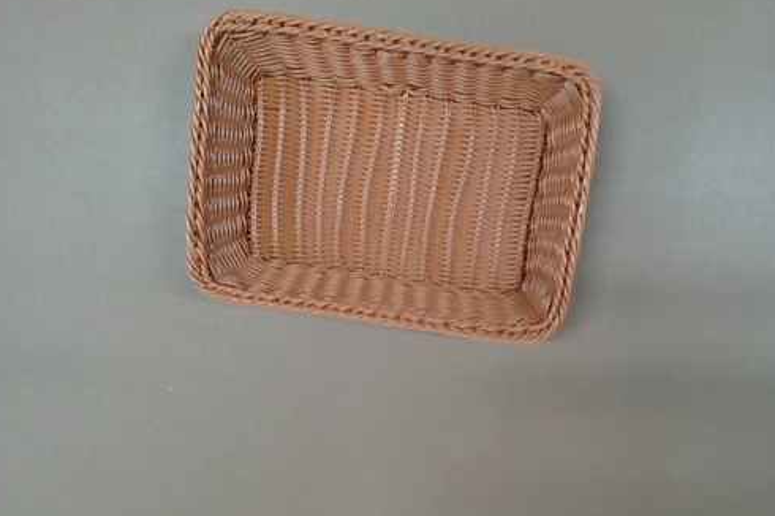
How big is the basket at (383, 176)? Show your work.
Real size ≈ 35.0 cm
Edge pixels: (192, 148), (586, 206)
Size in pixels = sqrt((586 - 192)^2 + (206 - 148)^2) = 398 px
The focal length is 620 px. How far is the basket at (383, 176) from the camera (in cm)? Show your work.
Distance = focal length * real size / size in pixels = 620 * 35.0 / 398 = 54.5 cm
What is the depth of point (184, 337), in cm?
62.6
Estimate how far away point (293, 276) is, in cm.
59.2
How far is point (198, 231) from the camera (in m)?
0.548
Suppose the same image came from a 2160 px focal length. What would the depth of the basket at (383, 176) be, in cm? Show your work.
Distance = focal length * real size / size in pixels = 2160 * 35.0 / 398 = 189.9 cm
